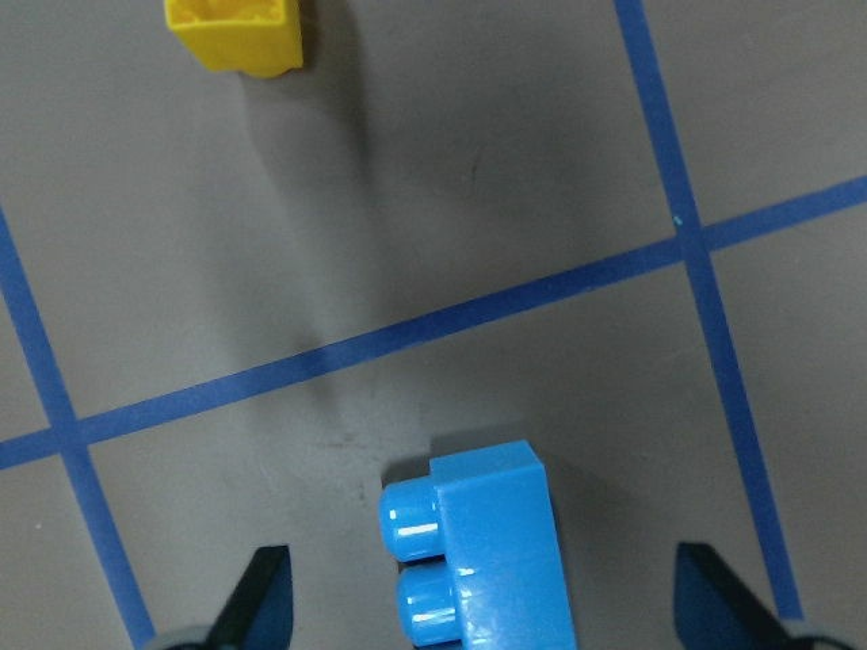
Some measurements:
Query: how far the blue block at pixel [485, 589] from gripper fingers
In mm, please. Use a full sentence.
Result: Measured from the fingertips, the blue block at pixel [485, 589] is 58 mm away.
